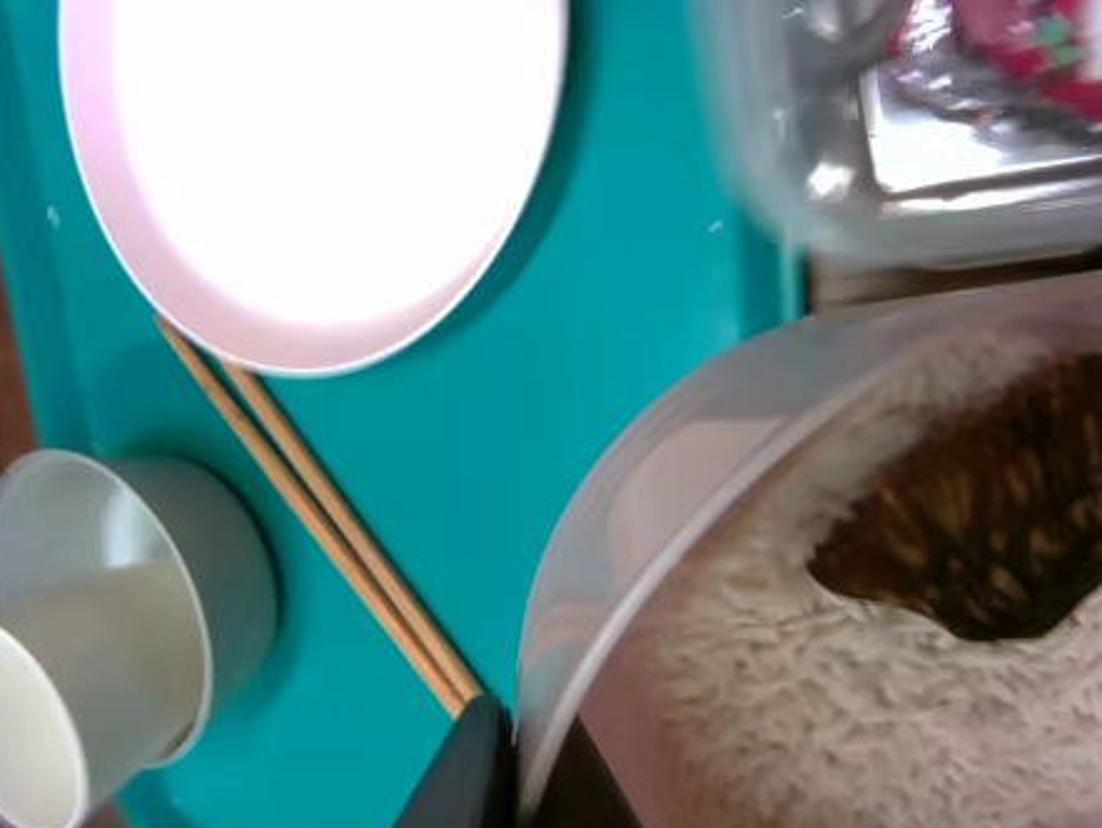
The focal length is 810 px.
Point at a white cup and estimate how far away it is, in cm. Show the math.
Position in the image: (66, 684)
Edge pixels: (45, 595), (103, 802)
Size in the image = √((103 - 45)² + (802 - 595)²) = 215 px
Real size ≈ 6.7 cm
Depth = focal length × real size / size in the image = 810 × 6.7 / 215 = 25.2 cm
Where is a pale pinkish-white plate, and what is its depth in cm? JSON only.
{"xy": [310, 138], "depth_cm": 25.7}
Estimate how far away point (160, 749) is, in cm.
26.7
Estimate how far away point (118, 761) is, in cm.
24.8
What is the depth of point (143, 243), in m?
0.281
